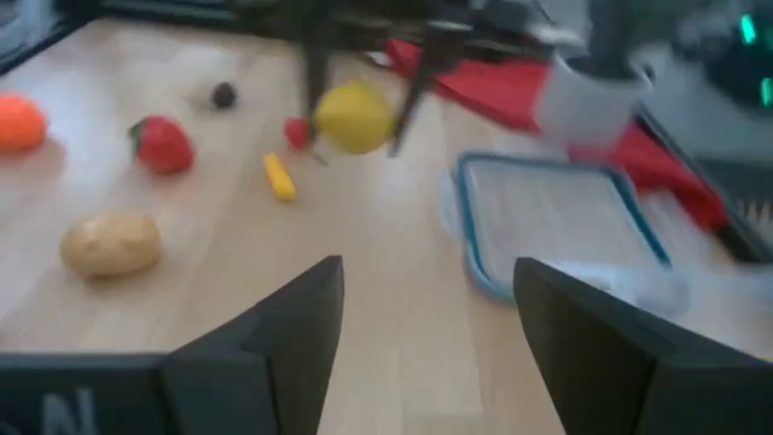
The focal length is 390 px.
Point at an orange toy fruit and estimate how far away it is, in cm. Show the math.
Position in the image: (22, 120)
Opposite edges: (23, 97), (23, 149)
Apparent span = 149 - 97 = 52 px
True span ≈ 4.4 cm
Depth = focal length × true span / apparent span = 390 × 4.4 / 52 = 33.0 cm
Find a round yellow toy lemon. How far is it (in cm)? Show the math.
Position in the image: (353, 115)
Opposite edges: (326, 92), (384, 141)
Apparent span = √((384 - 326)² + (141 - 92)²) = 76 px
True span ≈ 4.5 cm
Depth = focal length × true span / apparent span = 390 × 4.5 / 76 = 23.1 cm
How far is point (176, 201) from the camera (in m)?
0.313
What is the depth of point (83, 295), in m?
0.245
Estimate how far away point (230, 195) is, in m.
0.325
